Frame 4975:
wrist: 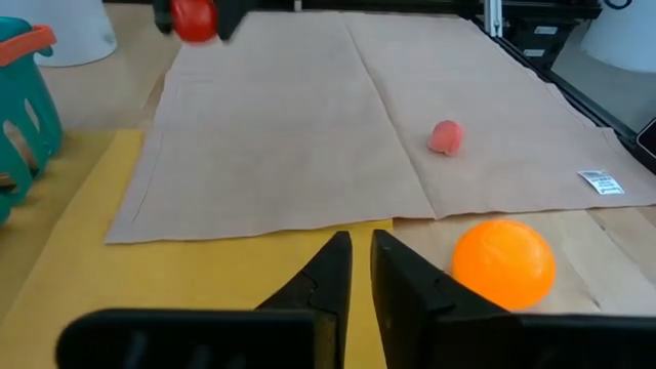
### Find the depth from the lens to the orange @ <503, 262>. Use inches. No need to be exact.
7 inches

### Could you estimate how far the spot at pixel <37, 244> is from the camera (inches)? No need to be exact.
8 inches

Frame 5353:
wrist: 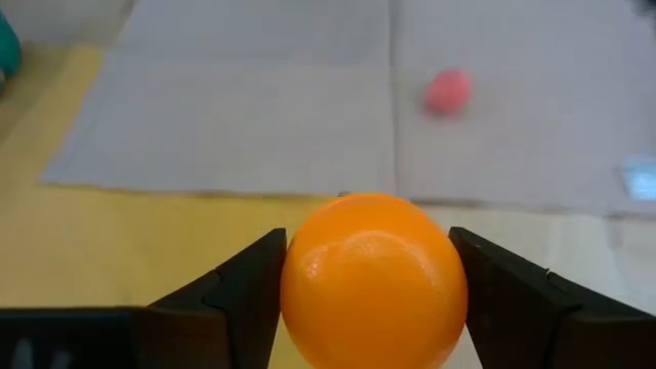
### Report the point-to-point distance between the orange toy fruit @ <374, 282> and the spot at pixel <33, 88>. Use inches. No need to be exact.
12 inches

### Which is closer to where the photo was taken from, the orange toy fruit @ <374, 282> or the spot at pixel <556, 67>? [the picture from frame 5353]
the orange toy fruit @ <374, 282>

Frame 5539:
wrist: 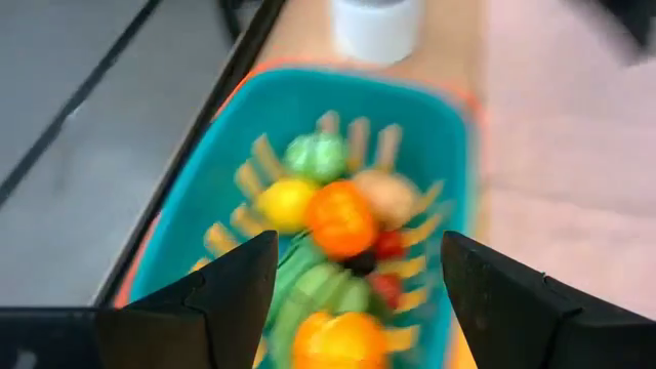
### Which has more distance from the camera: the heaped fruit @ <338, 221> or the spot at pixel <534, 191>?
the spot at pixel <534, 191>

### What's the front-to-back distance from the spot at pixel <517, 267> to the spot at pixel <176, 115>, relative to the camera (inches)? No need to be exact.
55 inches

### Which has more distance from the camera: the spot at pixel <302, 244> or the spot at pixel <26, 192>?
the spot at pixel <26, 192>

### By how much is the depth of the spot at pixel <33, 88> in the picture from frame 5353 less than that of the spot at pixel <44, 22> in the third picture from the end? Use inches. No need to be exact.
4 inches

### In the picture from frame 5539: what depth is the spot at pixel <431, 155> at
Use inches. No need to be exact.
10 inches

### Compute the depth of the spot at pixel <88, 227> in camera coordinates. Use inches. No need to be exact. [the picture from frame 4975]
9 inches

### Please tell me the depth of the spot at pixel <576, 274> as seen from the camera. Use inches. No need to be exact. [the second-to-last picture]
7 inches

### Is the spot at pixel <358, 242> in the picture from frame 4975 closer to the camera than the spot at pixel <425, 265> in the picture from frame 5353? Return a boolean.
false

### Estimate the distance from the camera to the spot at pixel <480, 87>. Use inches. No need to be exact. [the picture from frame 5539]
14 inches

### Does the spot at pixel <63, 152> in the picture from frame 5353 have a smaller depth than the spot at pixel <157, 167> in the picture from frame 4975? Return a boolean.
true

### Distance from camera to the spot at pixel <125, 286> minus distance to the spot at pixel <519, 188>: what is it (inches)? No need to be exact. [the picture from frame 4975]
-3 inches

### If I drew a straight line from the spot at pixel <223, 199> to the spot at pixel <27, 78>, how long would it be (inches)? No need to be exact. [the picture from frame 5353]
7 inches

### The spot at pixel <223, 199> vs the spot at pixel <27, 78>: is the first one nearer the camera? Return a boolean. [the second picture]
true

